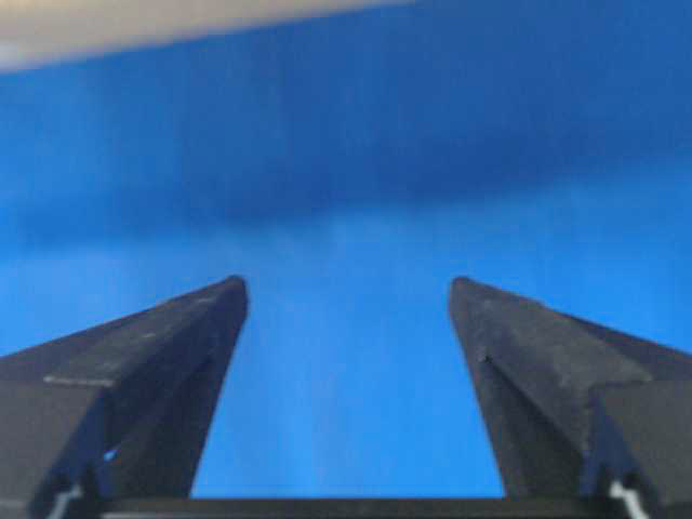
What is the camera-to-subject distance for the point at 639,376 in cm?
9.1

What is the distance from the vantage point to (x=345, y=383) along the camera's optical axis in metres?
0.216

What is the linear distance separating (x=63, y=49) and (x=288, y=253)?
3.27 inches

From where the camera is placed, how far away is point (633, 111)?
19.5cm

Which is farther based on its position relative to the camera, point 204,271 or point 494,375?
point 204,271

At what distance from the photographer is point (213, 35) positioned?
7.57 inches

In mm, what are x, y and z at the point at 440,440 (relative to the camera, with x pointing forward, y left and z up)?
(220, -31, -54)

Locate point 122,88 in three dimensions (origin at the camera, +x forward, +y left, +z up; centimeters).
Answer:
(19.6, 6.1, 5.1)

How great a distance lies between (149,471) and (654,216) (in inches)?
6.15

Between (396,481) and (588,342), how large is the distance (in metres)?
0.135

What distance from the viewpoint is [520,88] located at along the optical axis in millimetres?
195

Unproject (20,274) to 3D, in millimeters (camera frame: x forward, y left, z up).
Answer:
(209, 96, -1)

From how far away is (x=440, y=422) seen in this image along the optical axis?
0.219 m

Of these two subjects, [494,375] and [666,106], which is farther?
[666,106]

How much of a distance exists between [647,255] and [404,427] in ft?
0.291

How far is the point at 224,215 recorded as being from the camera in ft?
0.671

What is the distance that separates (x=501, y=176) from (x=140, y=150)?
0.339 feet

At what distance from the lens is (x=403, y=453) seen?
0.221 m

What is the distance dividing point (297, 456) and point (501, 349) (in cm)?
11.7

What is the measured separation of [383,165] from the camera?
20.1cm
